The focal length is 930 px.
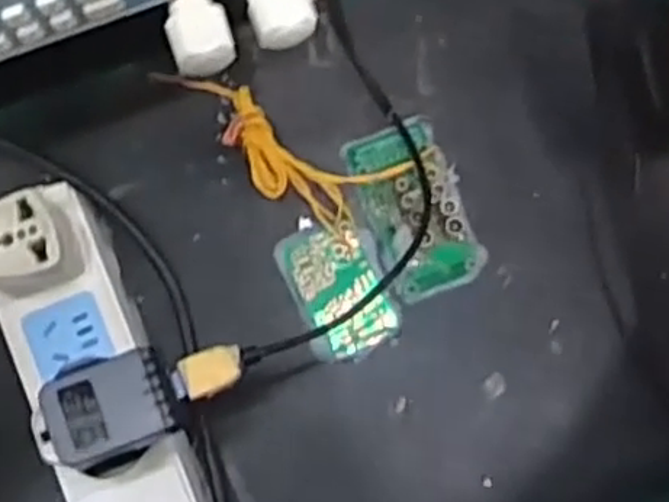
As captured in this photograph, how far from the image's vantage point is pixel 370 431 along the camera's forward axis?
0.437 meters

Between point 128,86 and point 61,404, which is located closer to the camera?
point 61,404

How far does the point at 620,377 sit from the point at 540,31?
17.6 centimetres

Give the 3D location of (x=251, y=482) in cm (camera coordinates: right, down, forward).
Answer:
(-3.9, 10.9, 43.4)

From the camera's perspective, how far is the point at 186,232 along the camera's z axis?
45.7cm

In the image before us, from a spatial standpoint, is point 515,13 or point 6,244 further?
point 515,13

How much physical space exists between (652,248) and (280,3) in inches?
9.06

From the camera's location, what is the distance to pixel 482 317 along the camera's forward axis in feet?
1.471

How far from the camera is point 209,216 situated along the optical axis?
0.460 meters

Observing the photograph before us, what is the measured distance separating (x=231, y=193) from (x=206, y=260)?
36 mm

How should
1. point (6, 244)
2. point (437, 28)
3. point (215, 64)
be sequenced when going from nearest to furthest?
1. point (215, 64)
2. point (6, 244)
3. point (437, 28)

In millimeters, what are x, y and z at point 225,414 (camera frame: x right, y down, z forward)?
(-52, 78, 438)

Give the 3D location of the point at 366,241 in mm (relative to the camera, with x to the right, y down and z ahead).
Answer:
(16, -4, 455)

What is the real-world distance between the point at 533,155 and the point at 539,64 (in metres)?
0.046

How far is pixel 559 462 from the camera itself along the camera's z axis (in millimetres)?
430

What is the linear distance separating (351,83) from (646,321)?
7.35 inches

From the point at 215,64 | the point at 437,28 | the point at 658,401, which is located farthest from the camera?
the point at 437,28

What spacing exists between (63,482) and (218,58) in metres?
0.198

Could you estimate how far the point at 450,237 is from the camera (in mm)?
447

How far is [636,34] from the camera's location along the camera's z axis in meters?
0.383

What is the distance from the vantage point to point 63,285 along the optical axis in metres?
0.417

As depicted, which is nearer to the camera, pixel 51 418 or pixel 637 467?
pixel 51 418

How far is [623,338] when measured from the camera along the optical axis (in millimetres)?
445
